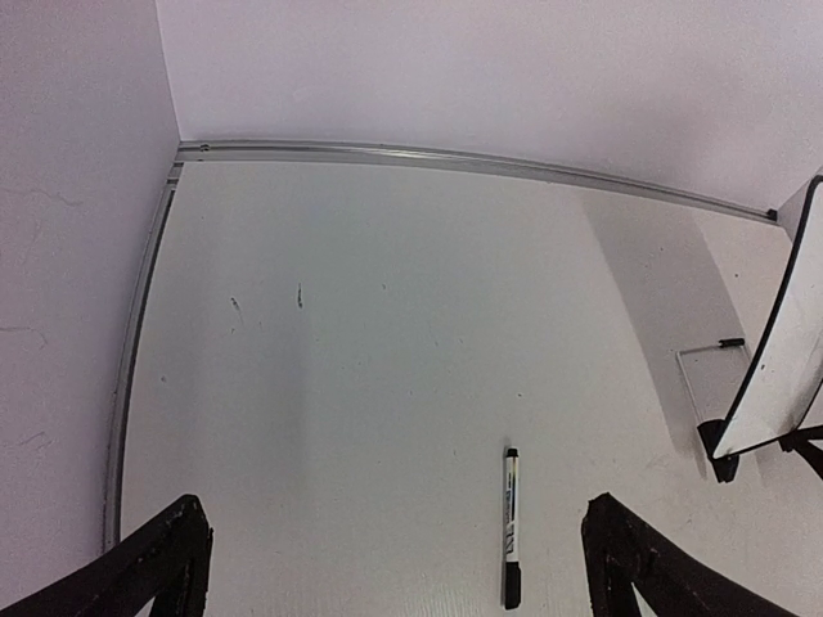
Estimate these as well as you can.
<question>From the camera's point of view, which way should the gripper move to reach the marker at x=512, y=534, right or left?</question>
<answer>right</answer>
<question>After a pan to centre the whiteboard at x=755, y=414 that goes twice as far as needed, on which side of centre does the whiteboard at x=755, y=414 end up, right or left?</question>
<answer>left</answer>
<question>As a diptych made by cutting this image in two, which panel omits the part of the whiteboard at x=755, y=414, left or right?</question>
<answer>left</answer>
